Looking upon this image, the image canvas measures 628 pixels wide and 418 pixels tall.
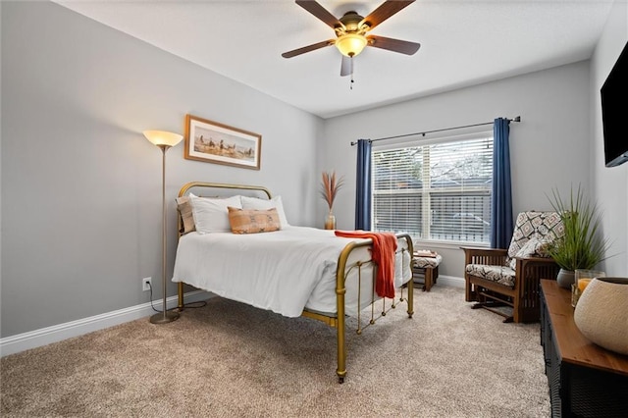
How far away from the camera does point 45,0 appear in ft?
7.47

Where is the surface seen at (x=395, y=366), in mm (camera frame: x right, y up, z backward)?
(548, -1053, -1937)

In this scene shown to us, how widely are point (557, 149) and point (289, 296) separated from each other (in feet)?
11.3

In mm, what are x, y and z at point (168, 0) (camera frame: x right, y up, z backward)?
(-1152, 1649, -2289)

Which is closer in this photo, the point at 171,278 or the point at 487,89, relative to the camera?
the point at 171,278

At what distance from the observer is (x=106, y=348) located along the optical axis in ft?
7.17

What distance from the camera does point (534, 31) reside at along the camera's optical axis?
262 centimetres

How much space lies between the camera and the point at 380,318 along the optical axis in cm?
278

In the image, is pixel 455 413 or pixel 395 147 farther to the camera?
pixel 395 147

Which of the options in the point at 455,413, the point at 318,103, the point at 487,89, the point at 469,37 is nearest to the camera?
the point at 455,413

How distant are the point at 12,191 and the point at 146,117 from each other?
1236 millimetres

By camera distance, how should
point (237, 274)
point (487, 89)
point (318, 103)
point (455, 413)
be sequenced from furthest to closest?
point (318, 103) → point (487, 89) → point (237, 274) → point (455, 413)

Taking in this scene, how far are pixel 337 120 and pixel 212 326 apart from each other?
3.88 m

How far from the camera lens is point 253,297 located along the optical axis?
2.14 meters

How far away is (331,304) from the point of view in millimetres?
1801

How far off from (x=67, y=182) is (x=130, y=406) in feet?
6.10

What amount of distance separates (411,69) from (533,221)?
2162 mm

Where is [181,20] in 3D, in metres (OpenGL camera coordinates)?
(-1.16, 1.65, -2.52)

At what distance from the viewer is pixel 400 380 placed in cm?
178

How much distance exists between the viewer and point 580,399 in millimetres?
1061

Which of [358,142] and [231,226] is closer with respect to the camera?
[231,226]

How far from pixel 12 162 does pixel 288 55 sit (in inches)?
89.4

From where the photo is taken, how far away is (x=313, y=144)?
5098 millimetres
